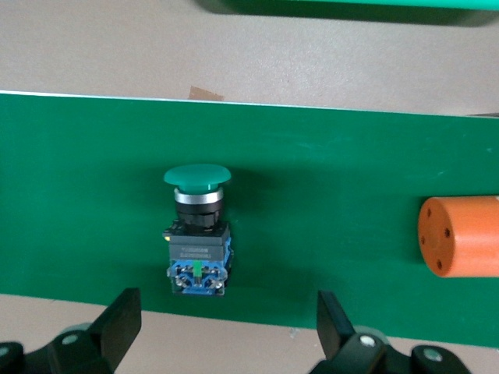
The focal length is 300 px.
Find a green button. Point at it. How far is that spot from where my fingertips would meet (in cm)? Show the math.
Where the fingertips would meet: at (231, 298), depth: about 16.4 cm
Green button: at (196, 229), depth: about 17.3 cm
Ahead = object depth - fingertip depth = 17.3 - 16.4 = 0.9 cm
Right of the fingertips: about -2.1 cm
Down from the fingertips: about -3.6 cm
Distance = sqrt(ahead^2 + right^2 + down^2) = sqrt(0.9^2 + (-2.1)^2 + (-3.6)^2) = 4.3 cm
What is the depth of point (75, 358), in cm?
9.6
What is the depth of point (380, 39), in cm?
23.1
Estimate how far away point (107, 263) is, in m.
0.214
